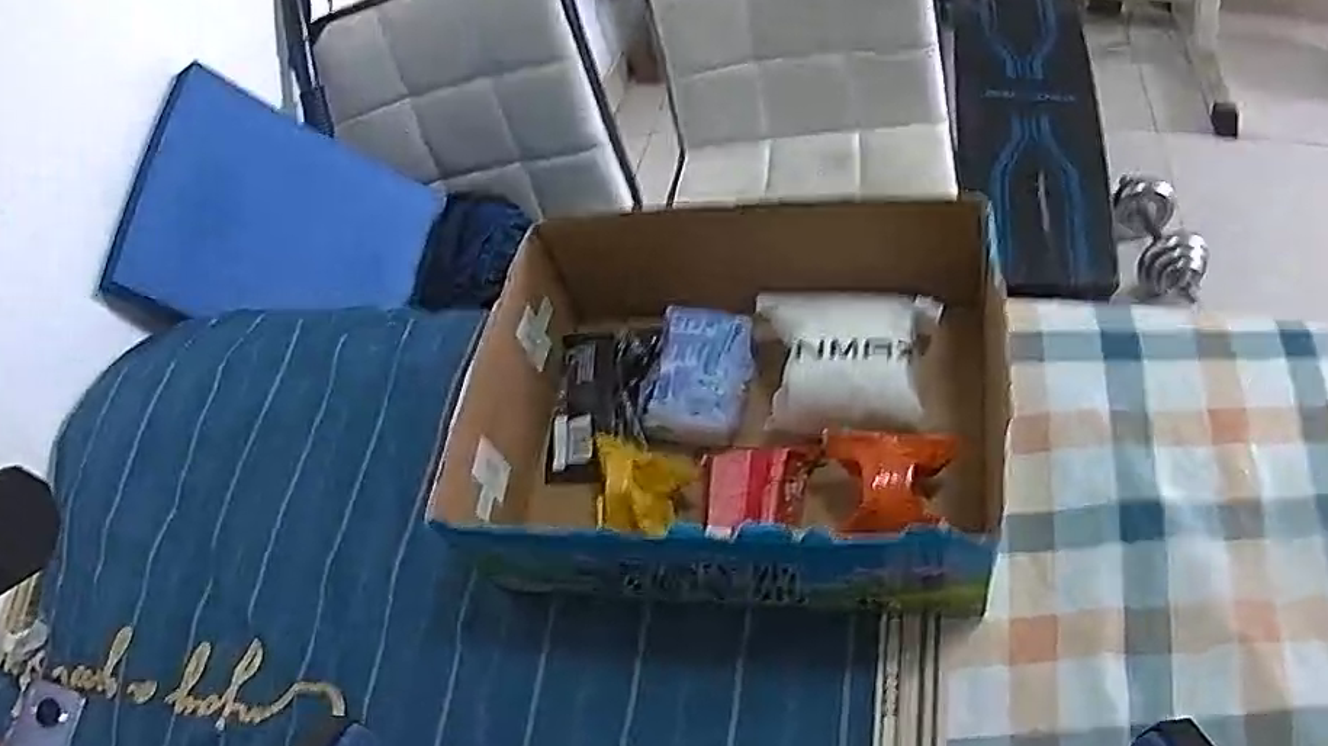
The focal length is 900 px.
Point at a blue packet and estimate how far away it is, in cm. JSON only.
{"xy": [698, 366], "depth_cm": 59.0}
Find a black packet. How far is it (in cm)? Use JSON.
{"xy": [589, 385], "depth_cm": 61.8}
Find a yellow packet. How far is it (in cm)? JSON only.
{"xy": [648, 489], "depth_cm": 54.5}
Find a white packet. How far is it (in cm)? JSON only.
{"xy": [851, 363], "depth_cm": 54.5}
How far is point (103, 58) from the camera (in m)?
0.680
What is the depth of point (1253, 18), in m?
1.860
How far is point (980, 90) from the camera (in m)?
1.564
